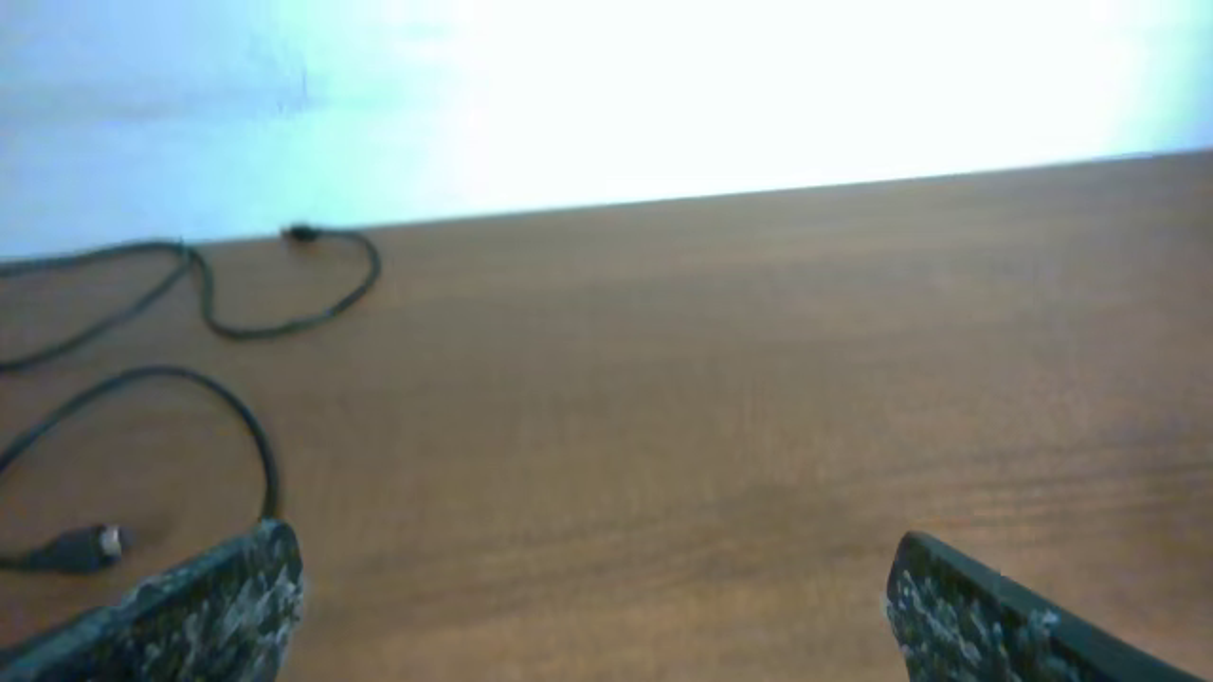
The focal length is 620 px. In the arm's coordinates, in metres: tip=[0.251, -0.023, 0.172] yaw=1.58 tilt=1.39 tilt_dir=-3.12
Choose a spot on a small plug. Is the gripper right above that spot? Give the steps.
Small plug: pixel (86, 550)
Spot straight below the gripper: below the image
Error right in the image ≈ -0.260 m
Error up in the image ≈ 0.118 m
Image right, in the arm's axes = (cos(yaw), sin(yaw)) = (cos(1.58), sin(1.58)) = (-0.009, 1.000)
Image up, in the arm's axes = (-sin(yaw), cos(yaw)) = (-1.000, -0.009)
Move = error right * image right + error up * image up = -0.260 * (-0.009, 1.000) + 0.118 * (-1.000, -0.009) = (-0.116, -0.261) m
Target = tip + move = (0.251, -0.023) + (-0.116, -0.261) = (0.135, -0.284) m
Length of the move = sqrt((-0.116)^2 + (-0.261)^2) = 0.286 m
Lined up (within 0.02 m)? 0.286 >= 0.02, so no
